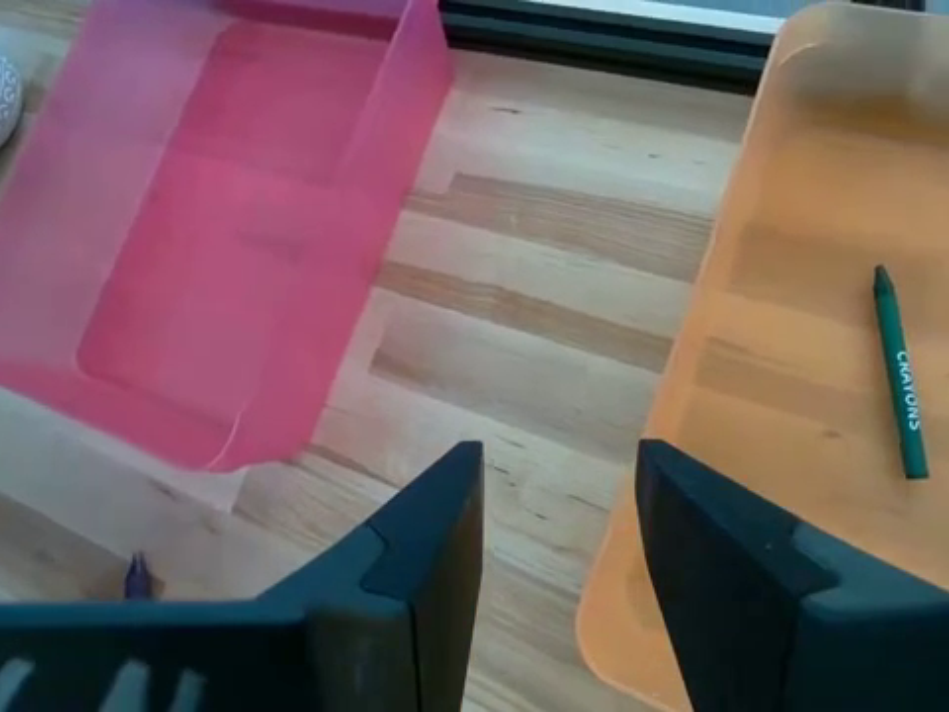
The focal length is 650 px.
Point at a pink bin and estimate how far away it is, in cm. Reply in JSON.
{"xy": [200, 218], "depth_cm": 37.0}
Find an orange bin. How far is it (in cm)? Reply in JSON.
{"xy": [890, 236], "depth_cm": 27.7}
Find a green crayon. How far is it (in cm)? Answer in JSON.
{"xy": [900, 376], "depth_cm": 25.8}
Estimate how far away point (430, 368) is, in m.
0.316
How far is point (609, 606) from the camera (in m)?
0.271
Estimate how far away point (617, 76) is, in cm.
32.5
